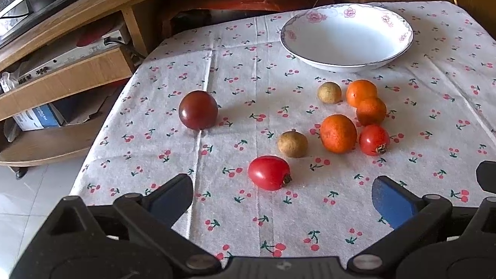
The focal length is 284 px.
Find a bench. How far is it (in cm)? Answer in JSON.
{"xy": [452, 91], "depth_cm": 29.1}
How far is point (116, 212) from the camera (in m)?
0.076
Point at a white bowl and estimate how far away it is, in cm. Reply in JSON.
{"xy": [347, 36], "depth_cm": 40.2}
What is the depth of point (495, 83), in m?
0.282
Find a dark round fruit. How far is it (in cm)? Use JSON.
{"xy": [197, 110], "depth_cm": 28.1}
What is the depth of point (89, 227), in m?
0.062
